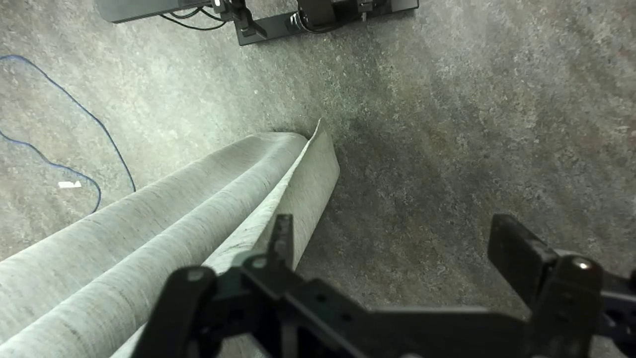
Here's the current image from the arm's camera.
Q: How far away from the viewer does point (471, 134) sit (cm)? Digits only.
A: 130.6
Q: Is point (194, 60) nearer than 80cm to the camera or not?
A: no
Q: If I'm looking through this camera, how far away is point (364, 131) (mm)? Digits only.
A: 1349
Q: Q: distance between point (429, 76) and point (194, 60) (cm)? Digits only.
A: 86.4
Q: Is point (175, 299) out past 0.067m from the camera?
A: yes
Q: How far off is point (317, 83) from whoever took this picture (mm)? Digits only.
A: 1332
